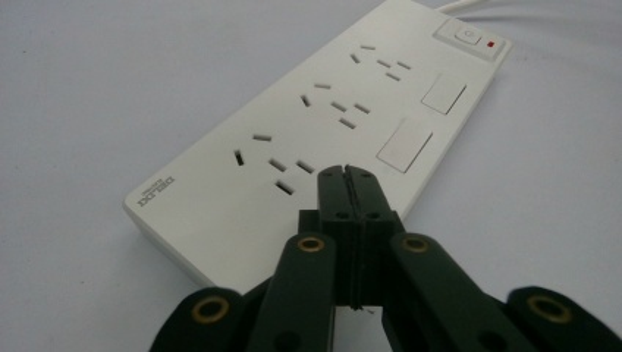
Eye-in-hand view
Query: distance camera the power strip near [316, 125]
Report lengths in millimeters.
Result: 143 mm.
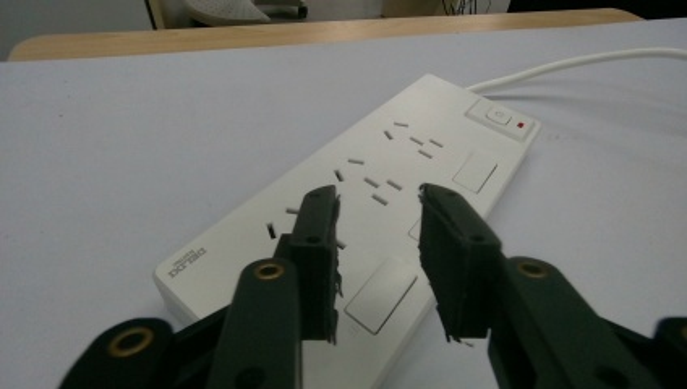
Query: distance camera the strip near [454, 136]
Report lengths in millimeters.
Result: 201 mm.
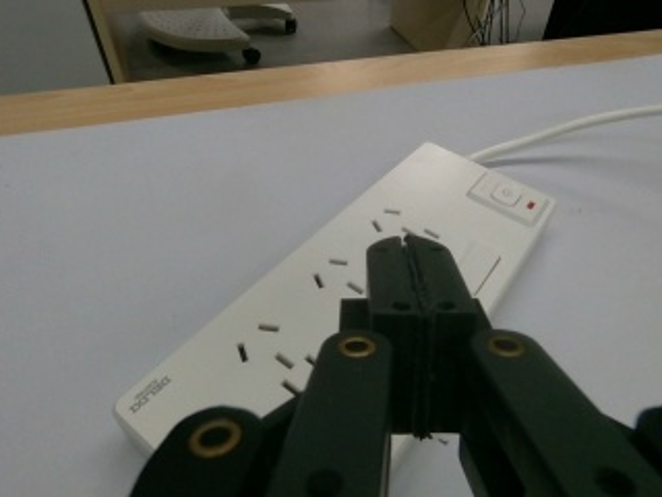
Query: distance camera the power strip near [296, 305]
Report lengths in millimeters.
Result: 184 mm.
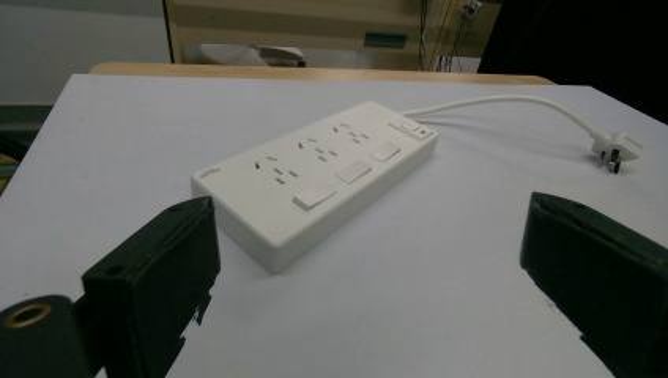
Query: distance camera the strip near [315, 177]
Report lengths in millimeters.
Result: 247 mm.
